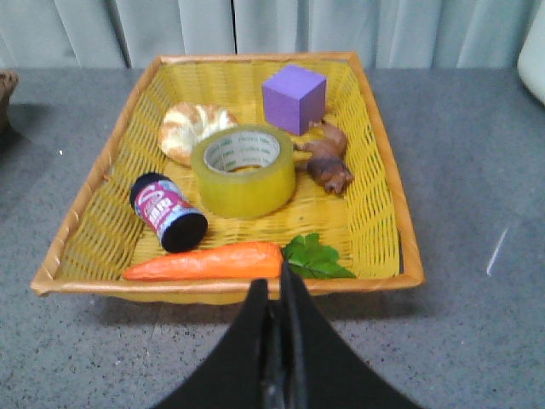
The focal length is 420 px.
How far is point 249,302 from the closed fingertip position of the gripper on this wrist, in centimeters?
2.3

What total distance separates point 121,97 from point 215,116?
0.746ft

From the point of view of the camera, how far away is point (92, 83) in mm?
698

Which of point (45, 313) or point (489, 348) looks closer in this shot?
point (489, 348)

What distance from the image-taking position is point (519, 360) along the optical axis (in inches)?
12.85

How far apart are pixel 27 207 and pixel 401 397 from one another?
1.650 feet

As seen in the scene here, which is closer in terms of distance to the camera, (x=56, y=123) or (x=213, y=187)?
(x=213, y=187)

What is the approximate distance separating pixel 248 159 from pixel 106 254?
0.195m

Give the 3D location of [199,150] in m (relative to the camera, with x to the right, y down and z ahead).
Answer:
(-0.076, -0.048, 0.456)

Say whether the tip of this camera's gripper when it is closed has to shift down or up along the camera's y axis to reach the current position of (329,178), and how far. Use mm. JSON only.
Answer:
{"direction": "up", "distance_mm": 49}

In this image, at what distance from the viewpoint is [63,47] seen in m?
0.730

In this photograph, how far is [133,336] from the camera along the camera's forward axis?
0.350 metres

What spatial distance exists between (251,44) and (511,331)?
0.556 metres

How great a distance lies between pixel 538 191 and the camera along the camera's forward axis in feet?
1.546

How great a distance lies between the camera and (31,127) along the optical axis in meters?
0.599

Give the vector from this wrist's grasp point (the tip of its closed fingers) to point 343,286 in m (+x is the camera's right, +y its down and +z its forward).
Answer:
(0.051, 0.035, 0.189)

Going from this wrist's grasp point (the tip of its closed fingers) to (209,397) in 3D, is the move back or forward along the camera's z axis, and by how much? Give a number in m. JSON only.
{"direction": "back", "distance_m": 0.053}

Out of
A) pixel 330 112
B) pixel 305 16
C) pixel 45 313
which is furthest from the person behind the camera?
pixel 305 16

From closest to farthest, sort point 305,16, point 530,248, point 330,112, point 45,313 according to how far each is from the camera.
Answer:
1. point 45,313
2. point 530,248
3. point 330,112
4. point 305,16

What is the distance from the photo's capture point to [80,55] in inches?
28.90

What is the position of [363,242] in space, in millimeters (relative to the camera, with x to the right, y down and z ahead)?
(86, 44, 387)

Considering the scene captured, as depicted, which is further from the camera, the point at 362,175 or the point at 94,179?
the point at 362,175

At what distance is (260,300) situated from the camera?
97 mm

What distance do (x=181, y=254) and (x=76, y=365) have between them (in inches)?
4.59

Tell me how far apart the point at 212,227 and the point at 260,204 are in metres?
0.055

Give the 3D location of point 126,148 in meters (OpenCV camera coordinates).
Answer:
(-0.161, -0.052, 0.473)

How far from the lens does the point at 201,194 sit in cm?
44.6
